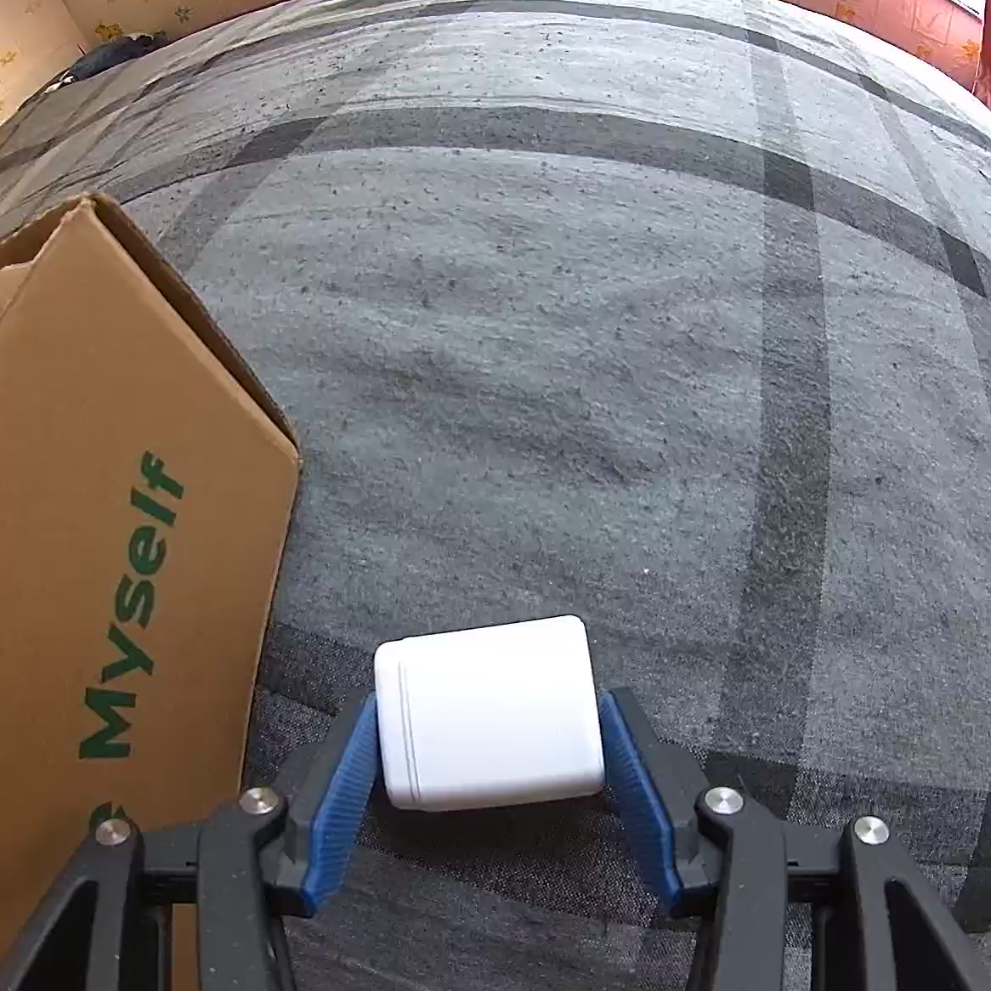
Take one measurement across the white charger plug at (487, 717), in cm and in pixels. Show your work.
Real span ≈ 4.0 cm
Endpoints: (477, 628), (497, 805)
Span in the image = sqrt((497 - 477)^2 + (805 - 628)^2) = 178 px
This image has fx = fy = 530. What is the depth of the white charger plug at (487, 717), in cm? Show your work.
Depth = focal length * real span / span in the image = 530 * 4.0 / 178 = 11.9 cm
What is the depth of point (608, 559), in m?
0.145
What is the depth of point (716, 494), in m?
0.146
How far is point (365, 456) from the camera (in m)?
0.163
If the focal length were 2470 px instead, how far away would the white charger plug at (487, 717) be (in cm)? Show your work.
Depth = focal length * real span / span in the image = 2470 * 4.0 / 178 = 55.5 cm
